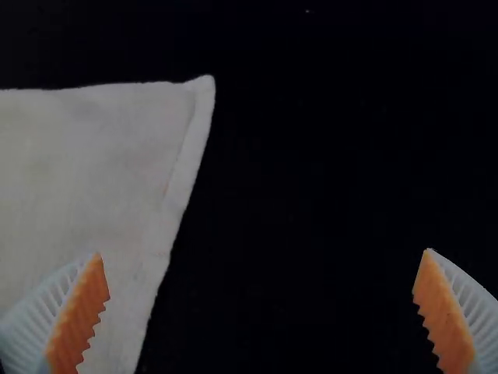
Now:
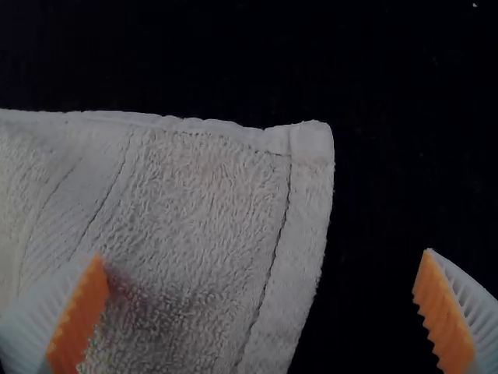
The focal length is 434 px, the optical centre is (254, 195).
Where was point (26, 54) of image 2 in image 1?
[47, 62]
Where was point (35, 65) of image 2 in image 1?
[54, 67]
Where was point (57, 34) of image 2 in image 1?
[66, 50]
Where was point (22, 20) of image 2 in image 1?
[38, 42]
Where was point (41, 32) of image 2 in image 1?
[55, 49]
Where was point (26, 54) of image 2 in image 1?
[46, 62]
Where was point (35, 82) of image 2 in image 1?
[56, 76]
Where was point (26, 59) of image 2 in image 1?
[47, 64]
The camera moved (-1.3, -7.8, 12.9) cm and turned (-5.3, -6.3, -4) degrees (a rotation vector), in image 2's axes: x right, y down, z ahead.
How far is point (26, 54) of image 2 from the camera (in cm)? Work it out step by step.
Match in image 1: (46, 62)
Lens distortion: too large to triangulate
Estimated depth ≈ 18.4 cm
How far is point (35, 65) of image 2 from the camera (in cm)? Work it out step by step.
Match in image 1: (54, 67)
Lens distortion: too large to triangulate
Estimated depth ≈ 17.9 cm
